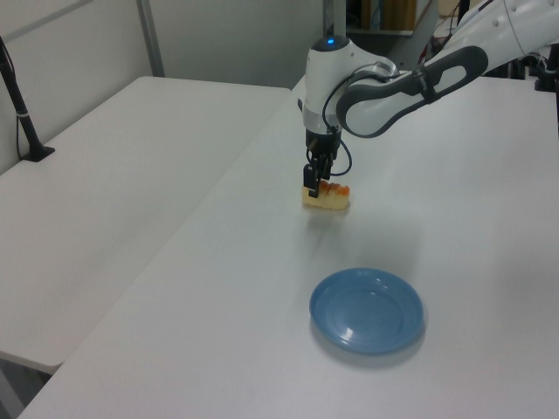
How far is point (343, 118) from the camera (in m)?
0.94
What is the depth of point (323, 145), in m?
1.09
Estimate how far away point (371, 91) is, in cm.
90.3
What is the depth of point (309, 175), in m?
1.12
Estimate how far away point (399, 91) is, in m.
0.89
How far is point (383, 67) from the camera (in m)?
0.97
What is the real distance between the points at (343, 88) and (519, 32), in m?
0.31
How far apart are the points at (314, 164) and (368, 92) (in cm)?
24.8
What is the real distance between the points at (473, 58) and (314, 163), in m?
0.39
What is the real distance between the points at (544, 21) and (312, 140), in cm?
46.5
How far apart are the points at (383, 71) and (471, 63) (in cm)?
16.7
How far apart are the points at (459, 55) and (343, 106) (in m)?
0.20
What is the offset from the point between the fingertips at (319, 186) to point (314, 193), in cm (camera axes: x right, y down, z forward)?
-1.3, 1.7, -4.0
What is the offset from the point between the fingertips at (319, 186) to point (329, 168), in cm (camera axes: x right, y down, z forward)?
2.3, -4.2, -0.6
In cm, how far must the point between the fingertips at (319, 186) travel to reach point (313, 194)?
4.8
